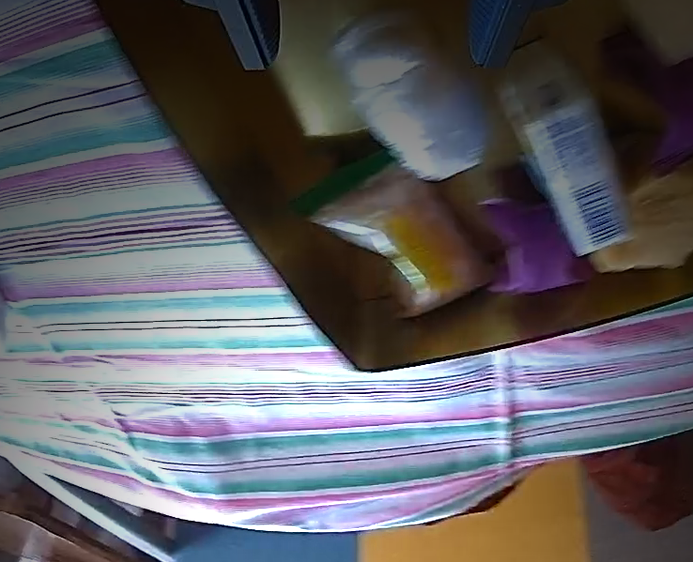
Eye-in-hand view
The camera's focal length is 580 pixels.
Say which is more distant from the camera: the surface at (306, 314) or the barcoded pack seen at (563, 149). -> The surface at (306, 314).
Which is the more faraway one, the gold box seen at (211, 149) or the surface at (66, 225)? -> The surface at (66, 225).
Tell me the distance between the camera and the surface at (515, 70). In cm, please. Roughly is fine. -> 20 cm.
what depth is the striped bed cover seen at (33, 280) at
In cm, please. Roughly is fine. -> 38 cm.
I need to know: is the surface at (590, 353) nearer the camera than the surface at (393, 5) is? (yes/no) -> No.
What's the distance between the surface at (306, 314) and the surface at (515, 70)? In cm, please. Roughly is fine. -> 14 cm.
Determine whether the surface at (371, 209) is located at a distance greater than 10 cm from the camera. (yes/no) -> Yes.
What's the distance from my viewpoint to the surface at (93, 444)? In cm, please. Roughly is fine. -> 56 cm.
